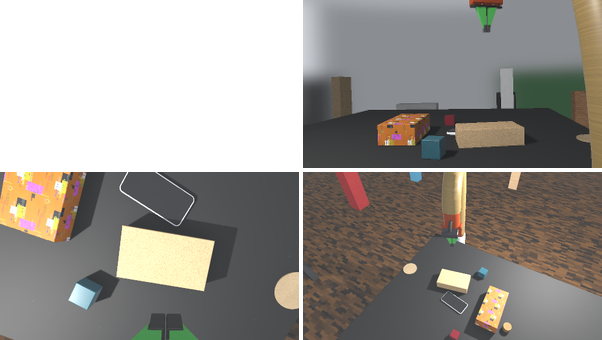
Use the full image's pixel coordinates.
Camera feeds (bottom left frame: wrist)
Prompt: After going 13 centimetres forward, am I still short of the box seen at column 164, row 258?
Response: Yes

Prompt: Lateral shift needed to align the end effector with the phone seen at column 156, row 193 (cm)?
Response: 2.0 left

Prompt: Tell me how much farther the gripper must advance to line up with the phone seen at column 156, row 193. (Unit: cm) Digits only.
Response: 30.8

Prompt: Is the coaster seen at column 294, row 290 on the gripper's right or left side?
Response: right

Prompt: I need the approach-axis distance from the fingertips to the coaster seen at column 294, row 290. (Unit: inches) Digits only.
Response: 12.3

